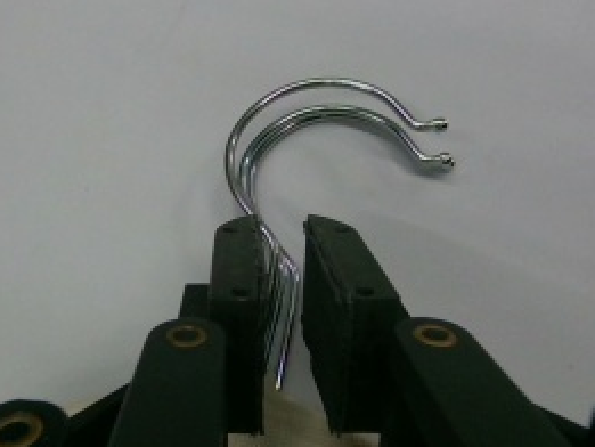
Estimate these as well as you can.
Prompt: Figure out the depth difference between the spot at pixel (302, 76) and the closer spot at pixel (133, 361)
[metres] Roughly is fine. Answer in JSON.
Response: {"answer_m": 0.04}

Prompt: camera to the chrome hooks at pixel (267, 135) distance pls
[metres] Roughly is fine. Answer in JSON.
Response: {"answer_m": 0.14}

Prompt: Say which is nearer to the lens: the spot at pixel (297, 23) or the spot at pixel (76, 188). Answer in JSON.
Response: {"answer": "spot at pixel (76, 188)"}

